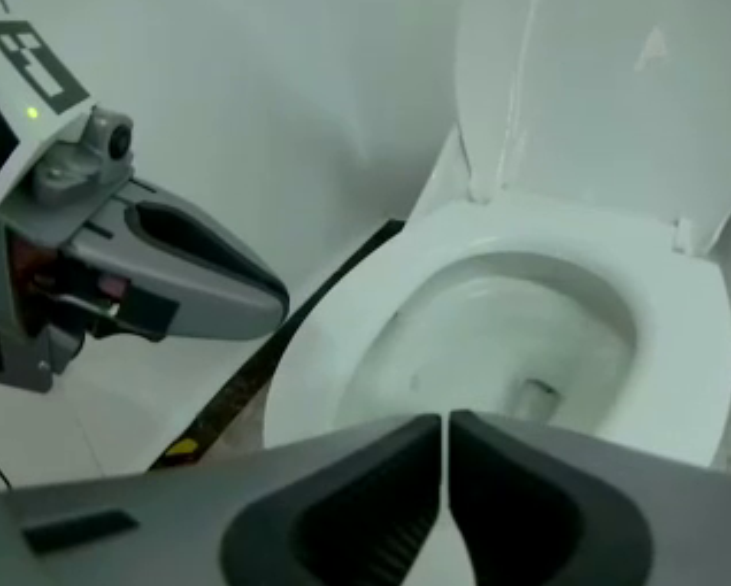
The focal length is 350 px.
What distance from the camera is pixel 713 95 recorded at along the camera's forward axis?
19.2cm

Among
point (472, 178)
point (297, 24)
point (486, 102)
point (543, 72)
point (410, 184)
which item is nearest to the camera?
point (543, 72)

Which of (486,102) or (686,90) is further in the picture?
(486,102)

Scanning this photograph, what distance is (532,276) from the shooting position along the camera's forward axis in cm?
42.8

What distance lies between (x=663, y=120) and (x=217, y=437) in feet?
3.185

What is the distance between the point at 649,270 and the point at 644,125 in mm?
162

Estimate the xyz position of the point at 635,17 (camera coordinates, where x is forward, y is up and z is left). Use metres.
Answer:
(0.216, 0.281, -0.266)

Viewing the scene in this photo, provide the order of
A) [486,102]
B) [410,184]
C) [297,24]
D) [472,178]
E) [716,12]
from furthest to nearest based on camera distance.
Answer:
[410,184] > [297,24] > [472,178] > [486,102] > [716,12]

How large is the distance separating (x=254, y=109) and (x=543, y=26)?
2.055ft

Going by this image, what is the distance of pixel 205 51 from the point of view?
0.585 metres

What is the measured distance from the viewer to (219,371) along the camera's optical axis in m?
0.778

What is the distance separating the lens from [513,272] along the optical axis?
43.5 centimetres

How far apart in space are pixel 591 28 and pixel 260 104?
2.244 ft

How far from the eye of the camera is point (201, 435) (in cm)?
74.2

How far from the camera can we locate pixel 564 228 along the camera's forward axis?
0.346 metres

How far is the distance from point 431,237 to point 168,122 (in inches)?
21.94

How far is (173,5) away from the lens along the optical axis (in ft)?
1.633

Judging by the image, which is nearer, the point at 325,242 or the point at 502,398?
the point at 502,398

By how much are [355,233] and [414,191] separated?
22.6 cm

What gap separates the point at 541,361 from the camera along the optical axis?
1.579ft

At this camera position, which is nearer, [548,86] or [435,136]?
[548,86]

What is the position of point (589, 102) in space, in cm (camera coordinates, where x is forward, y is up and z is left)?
(30.1, 21.5, -24.9)

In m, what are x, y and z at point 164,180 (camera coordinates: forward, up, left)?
(0.620, 0.202, 0.392)
